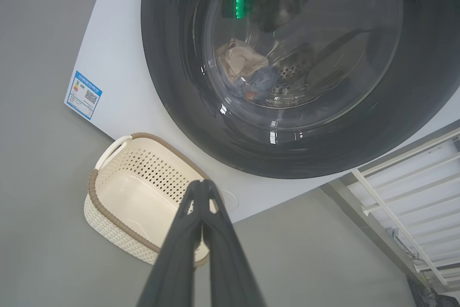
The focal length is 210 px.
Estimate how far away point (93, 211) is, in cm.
34.4
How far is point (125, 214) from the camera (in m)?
0.473
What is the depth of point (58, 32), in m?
0.589
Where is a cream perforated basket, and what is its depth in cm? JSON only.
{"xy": [144, 173], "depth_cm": 53.9}
